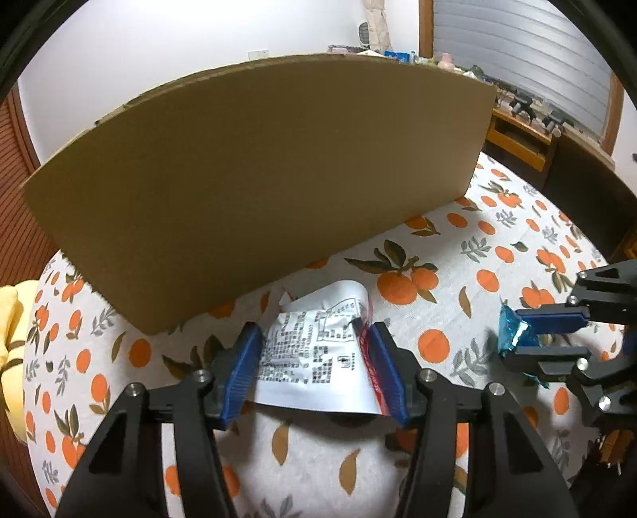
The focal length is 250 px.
Tell me the distance from the viewpoint to the point at (405, 92). 9.4cm
The plain cardboard box at (259, 179) — depth? 9.6cm
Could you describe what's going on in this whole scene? Black gripper fingers with blue pads are around a white printed packet on a table covered with a fruit-patterned cloth. A large brown cardboard piece stands behind it, and another black gripper near a shiny blue item is at the right. In the background are a white wall, a window with a closed blind and a wooden surface crowded with small items.
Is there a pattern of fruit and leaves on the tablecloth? Yes, orange fruit and leaves.
whether the point at (378, 283) is farther from the viewer than the white snack pouch at (314, 351)
Return a boolean. true
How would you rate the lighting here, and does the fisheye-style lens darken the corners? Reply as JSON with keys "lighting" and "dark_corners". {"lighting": "bright", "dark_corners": true}
